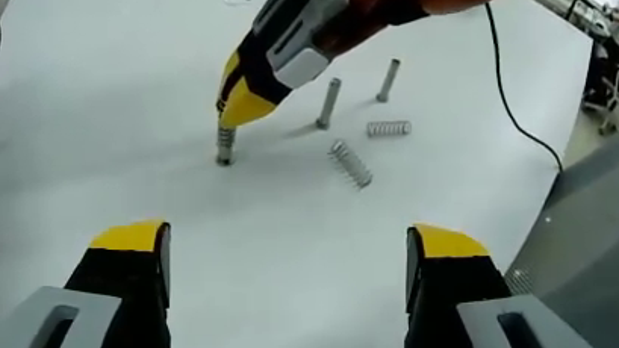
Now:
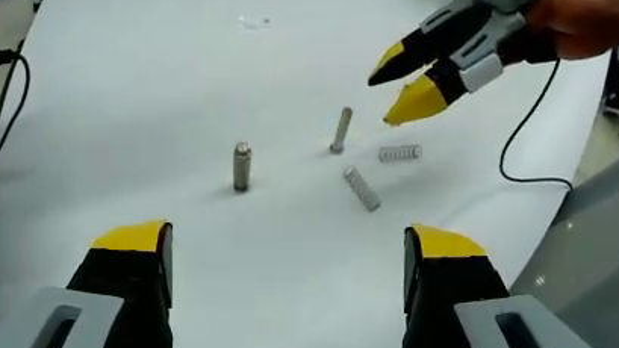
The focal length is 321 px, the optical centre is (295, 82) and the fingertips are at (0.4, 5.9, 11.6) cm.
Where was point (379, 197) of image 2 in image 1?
[370, 173]
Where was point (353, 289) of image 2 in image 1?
[347, 272]
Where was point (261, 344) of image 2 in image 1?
[252, 335]
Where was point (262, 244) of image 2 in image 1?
[249, 223]
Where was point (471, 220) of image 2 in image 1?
[465, 196]
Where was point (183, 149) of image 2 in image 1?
[164, 122]
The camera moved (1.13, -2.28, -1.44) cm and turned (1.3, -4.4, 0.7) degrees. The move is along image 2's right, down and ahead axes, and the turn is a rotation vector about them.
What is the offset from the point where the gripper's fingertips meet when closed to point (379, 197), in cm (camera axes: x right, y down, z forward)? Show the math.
Match in image 1: (370, 173)
Lens distortion: too large to triangulate
Depth by eye ≈ 30.6 cm
Right of the camera ≈ 8.7 cm
Down from the camera ≈ 11.8 cm
Offset = (right, down, depth) - fingertips = (8.7, 11.8, 30.6) - (0.4, 5.9, 11.6) = (8.3, 5.9, 19.0) cm
If I closed now, would that point be between the fingertips? no
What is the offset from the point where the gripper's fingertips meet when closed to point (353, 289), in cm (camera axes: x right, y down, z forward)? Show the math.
Match in image 1: (347, 272)
Lens distortion: too large to triangulate
Depth by eye ≈ 22.2 cm
Right of the camera ≈ 4.8 cm
Down from the camera ≈ 17.1 cm
Offset = (right, down, depth) - fingertips = (4.8, 17.1, 22.2) - (0.4, 5.9, 11.6) = (4.4, 11.2, 10.6) cm
If I closed now, would that point be between the fingertips? no
